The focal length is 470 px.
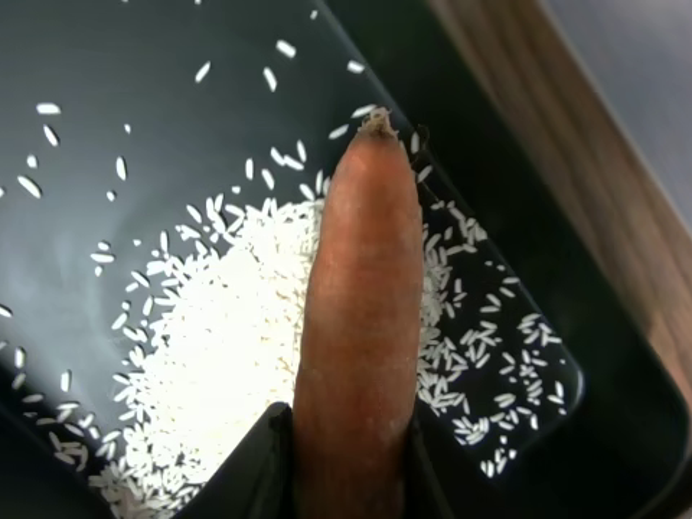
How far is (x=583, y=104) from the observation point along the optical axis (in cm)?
17.0

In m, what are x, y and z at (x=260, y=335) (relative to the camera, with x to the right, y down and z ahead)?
(-0.030, 0.026, 0.162)

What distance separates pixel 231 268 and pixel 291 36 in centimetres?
7.8

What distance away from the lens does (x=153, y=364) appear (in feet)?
0.521

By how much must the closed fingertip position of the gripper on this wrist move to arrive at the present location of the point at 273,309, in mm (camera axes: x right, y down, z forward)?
(-23, -17, 66)

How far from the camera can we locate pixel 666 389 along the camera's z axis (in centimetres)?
15.0

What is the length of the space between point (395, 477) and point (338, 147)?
0.355 ft

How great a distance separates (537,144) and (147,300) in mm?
147

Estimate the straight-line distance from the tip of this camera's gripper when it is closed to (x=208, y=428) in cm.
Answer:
8.8

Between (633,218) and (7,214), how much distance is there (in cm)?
22.0

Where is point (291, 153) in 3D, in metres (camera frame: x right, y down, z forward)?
(-0.018, -0.035, 0.154)

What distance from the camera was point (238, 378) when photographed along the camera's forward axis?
164mm

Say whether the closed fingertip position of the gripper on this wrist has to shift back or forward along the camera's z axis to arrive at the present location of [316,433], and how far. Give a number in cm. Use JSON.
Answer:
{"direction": "back", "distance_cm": 1.9}

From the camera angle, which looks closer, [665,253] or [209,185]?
[209,185]

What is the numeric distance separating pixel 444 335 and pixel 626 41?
0.125 m

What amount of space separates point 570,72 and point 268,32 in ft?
0.349

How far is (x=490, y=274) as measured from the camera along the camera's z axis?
0.173 meters

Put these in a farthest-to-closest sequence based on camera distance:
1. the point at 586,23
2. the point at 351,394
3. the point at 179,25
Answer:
the point at 586,23, the point at 179,25, the point at 351,394

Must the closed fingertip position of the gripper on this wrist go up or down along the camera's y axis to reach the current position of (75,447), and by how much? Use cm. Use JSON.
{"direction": "down", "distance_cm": 3.1}

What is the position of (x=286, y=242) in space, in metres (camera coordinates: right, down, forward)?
(-0.020, -0.006, 0.158)

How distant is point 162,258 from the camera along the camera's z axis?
153 millimetres

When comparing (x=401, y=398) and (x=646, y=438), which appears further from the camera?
(x=646, y=438)

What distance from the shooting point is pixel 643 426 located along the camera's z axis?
0.533 feet

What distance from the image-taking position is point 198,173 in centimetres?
15.1

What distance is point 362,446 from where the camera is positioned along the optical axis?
0.242ft

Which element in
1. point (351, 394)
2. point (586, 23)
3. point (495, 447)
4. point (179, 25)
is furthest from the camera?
point (495, 447)
